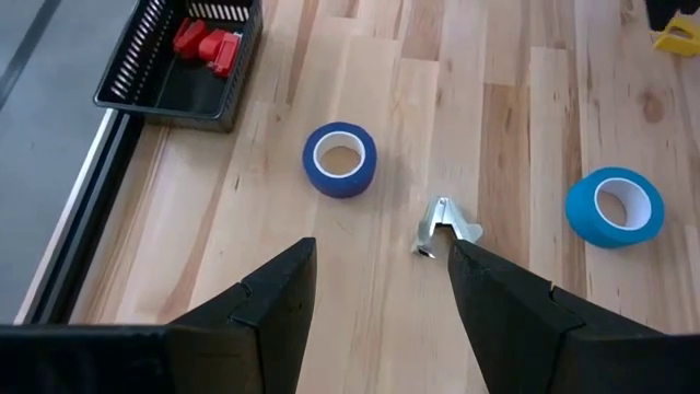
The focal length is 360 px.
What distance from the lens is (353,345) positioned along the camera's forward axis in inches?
10.72

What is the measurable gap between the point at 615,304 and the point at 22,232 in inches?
65.92

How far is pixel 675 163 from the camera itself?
0.309m

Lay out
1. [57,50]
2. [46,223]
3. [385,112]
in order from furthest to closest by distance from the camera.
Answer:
[57,50] > [46,223] > [385,112]

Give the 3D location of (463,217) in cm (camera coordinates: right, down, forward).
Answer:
(8.8, 1.3, 28.3)

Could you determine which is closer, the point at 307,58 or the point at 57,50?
the point at 307,58

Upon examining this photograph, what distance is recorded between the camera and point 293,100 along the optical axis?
34.7 centimetres

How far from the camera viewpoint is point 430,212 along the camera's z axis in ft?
0.953

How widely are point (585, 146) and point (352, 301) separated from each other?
0.250 m

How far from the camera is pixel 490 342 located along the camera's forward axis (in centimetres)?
8.2

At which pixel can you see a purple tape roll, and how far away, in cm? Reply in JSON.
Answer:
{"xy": [340, 160], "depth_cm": 32.1}

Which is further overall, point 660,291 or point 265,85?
point 265,85

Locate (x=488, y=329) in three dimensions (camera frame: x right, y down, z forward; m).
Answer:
(0.032, 0.030, 0.083)

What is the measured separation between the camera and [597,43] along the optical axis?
1.163ft

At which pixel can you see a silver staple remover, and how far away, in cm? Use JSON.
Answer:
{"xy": [441, 213], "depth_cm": 28.4}

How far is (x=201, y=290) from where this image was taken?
0.954 ft

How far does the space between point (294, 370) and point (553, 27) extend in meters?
0.420

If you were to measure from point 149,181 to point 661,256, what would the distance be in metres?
0.443

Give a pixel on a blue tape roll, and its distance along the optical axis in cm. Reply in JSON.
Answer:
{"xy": [615, 206], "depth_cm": 29.7}

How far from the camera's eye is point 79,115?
4.531ft
